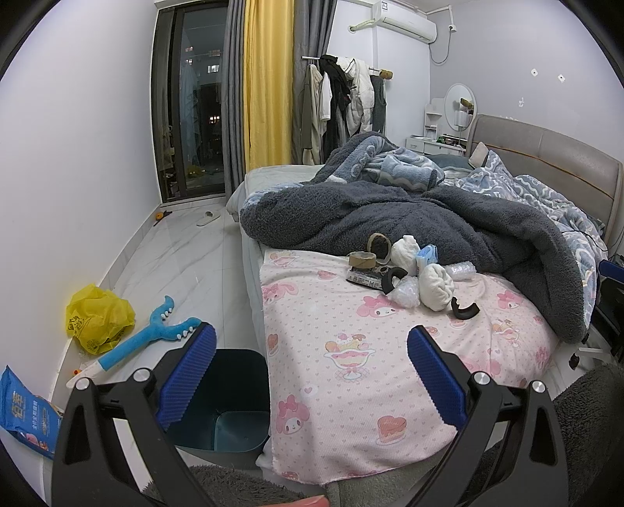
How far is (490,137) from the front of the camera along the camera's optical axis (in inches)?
56.61

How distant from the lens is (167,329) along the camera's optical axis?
775 millimetres

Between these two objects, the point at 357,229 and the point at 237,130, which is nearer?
the point at 357,229

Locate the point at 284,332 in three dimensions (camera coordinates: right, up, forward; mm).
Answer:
(-35, -99, 310)

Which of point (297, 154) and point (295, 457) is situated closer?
point (295, 457)

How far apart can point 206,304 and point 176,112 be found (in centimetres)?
196.4

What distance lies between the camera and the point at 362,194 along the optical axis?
55.5cm

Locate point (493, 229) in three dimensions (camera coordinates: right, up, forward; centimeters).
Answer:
(39.9, 6.4, 40.8)

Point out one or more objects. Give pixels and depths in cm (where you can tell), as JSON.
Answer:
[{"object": "clothes rack", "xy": [344, 102], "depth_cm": 171.0}, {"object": "blue toy", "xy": [151, 337], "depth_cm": 74.1}, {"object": "blue snack packet", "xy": [26, 413]}, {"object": "dark grey fleece blanket", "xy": [409, 222], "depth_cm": 44.4}, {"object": "yellow bag", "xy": [98, 317]}, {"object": "dark teal bin", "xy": [230, 394], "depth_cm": 52.5}]

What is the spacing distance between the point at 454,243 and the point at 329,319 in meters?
0.300

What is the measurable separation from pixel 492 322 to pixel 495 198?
31.0cm

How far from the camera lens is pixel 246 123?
1.725 m

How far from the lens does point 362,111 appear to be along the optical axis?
6.009 ft

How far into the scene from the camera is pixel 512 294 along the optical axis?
334 mm

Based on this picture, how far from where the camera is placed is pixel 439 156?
1.457 meters

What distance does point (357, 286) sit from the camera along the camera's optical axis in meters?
0.367

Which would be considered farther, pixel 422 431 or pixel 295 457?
pixel 295 457

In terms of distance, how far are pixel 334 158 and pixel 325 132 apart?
1.321 metres
